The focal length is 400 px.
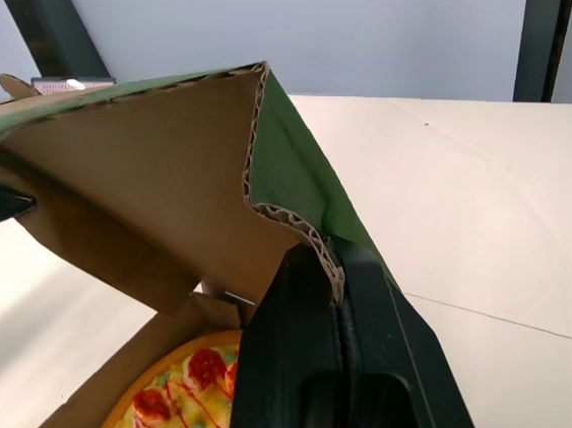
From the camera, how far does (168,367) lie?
0.30 m

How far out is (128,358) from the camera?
301 millimetres

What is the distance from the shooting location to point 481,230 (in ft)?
1.28

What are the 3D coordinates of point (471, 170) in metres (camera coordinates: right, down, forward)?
(0.222, -0.052, 0.469)

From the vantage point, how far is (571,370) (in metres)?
0.27

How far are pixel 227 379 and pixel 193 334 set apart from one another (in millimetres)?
65

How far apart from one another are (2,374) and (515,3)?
901 millimetres

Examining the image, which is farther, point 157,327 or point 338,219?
point 157,327

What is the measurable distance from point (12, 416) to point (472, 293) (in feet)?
1.30

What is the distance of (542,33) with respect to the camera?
0.68 metres

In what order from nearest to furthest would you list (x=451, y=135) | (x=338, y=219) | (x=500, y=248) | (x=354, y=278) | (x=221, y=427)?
(x=354, y=278), (x=338, y=219), (x=221, y=427), (x=500, y=248), (x=451, y=135)

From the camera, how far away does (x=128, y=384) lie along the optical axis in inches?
11.85

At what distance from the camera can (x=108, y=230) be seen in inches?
10.28

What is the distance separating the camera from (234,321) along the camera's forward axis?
30.9 cm

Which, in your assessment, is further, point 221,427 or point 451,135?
point 451,135

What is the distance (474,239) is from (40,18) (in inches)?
46.97

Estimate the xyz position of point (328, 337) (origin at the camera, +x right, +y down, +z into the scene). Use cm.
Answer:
(0.6, 1.9, 6.0)

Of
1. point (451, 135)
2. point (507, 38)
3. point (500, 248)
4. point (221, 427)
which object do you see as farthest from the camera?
point (507, 38)

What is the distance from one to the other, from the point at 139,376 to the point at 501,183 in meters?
0.41

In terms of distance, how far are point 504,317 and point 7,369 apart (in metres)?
0.44

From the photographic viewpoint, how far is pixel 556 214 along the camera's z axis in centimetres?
38.9

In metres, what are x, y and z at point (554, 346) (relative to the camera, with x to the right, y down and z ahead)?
(0.197, 0.097, 0.284)

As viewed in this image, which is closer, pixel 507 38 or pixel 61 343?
pixel 61 343
